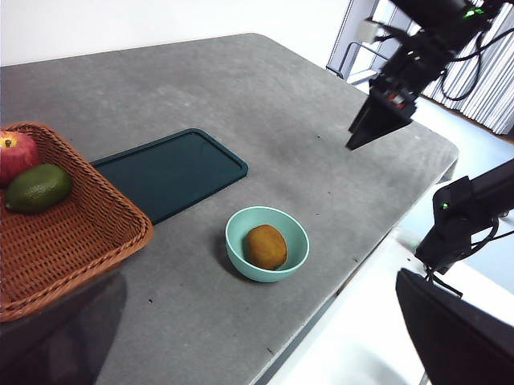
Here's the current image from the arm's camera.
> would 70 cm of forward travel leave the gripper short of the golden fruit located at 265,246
no
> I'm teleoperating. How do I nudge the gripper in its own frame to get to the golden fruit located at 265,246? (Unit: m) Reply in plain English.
The fingertips will meet the golden fruit located at 265,246 after a gripper-frame move of 0.002 m right, 0.177 m down and 0.345 m forward.
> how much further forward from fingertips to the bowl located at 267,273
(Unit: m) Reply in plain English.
Projected onto the approach axis, the distance from the fingertips to the bowl located at 267,273 comes to 0.301 m.
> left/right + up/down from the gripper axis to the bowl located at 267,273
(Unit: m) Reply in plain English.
In the tool frame, pointing the fingers straight at the bowl located at 267,273 calls for a shift of 0.004 m right and 0.193 m down.
